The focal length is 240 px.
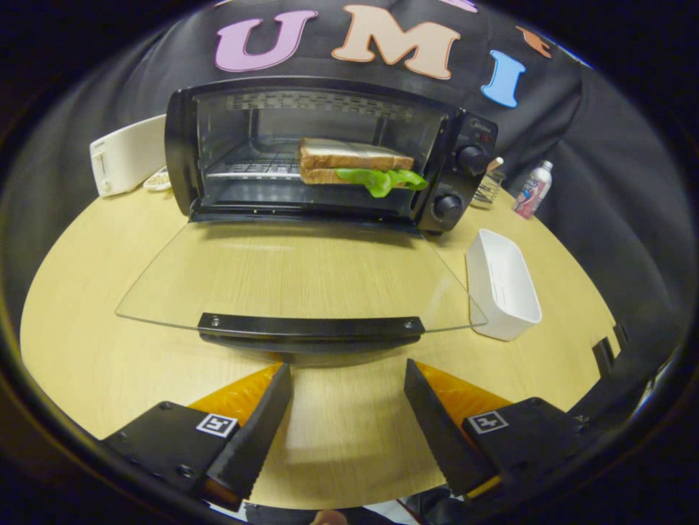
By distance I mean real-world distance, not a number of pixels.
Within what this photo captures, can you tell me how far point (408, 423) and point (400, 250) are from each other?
21.1 centimetres

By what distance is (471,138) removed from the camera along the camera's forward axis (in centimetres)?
18.0

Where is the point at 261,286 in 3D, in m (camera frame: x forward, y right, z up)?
(0.209, -0.082, -0.024)

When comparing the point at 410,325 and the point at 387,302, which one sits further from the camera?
the point at 387,302

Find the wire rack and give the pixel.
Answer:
(253,169)

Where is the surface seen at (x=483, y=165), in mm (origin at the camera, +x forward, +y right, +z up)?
(196, 135, 114)

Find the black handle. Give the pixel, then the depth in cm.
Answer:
(311, 326), 13.1 cm

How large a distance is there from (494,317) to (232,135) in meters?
0.36

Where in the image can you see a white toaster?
(125, 154)

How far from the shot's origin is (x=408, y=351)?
180mm

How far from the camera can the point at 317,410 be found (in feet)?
0.43

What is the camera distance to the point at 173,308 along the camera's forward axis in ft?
0.55

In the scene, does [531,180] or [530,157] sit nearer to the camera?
[531,180]

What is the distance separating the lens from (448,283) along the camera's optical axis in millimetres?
247

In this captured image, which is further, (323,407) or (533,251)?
(533,251)

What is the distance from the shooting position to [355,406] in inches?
5.43

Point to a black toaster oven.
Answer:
(464, 175)

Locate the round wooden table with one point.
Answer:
[100,350]

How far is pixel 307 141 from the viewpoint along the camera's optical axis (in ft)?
0.72

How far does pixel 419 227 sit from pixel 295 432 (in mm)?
257

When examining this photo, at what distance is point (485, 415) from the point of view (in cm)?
6.1

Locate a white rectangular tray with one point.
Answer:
(504,284)

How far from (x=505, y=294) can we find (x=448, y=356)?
0.385ft
